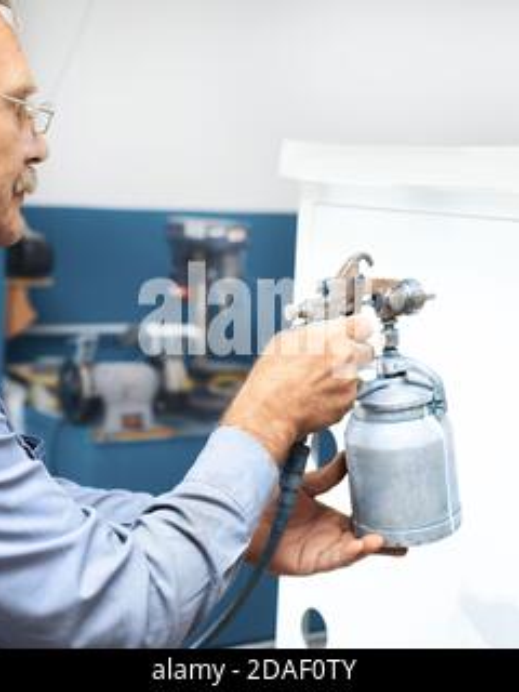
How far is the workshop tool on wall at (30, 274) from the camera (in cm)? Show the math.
Opposite edges: (27, 227), (26, 330)
True size ≈ 24.1 cm
Size in the image = √((27 − 26)² + (330 − 227)²) = 103 px
Focal length ≈ 990 px
Distance from the camera = focal length × true size ÷ size in the image = 990 × 24.1 ÷ 103 = 231.6 cm
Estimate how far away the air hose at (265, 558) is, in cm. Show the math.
Opposite edges: (306, 437), (198, 648)
True size ≈ 21.4 cm
Size in the image = √((306 − 198)² + (648 − 437)²) = 237 px
Distance from the camera = focal length × true size ÷ size in the image = 990 × 21.4 ÷ 237 = 89.4 cm
